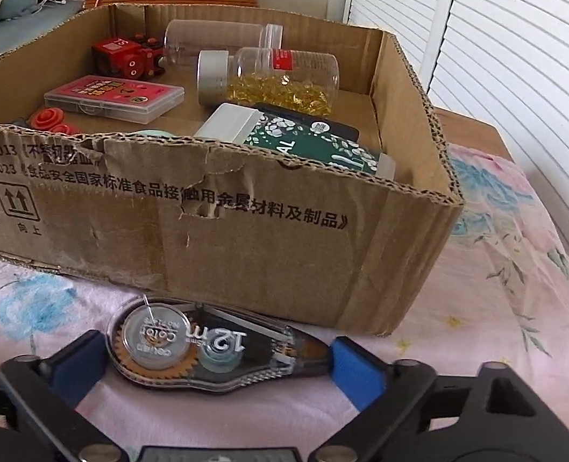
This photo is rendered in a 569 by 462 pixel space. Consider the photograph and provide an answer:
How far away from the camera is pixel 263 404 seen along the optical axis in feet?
0.442

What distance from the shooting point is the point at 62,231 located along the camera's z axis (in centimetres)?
14.4

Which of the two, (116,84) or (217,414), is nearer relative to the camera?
(217,414)

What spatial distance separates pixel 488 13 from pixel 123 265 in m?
0.596

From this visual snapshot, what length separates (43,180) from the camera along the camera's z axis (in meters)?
0.126

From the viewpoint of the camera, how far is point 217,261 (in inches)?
5.60

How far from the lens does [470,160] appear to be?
30.0 cm

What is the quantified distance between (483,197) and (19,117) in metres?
0.327

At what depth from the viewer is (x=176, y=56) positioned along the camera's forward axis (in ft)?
0.919

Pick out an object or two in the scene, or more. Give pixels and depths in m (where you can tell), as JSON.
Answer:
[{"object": "clear correction tape dispenser", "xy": [201, 346]}, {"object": "red toy", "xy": [126, 58], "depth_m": 0.277}, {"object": "cardboard box", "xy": [244, 227], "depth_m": 0.130}, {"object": "flat red case", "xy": [115, 96], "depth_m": 0.238}, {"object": "clear jar", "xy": [217, 39]}, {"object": "green packet", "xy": [319, 147], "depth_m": 0.164}]

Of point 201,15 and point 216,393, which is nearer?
point 216,393

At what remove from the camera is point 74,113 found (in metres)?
0.236

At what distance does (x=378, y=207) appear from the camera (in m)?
0.118

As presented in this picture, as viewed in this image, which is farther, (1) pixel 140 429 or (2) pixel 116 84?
(2) pixel 116 84

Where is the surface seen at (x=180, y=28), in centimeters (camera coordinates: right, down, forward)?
(-7.4, -15.8, 27.5)

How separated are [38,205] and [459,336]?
7.60 inches

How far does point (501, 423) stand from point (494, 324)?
0.136 metres

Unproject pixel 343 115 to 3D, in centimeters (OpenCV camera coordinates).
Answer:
(4.6, -8.6, 29.0)
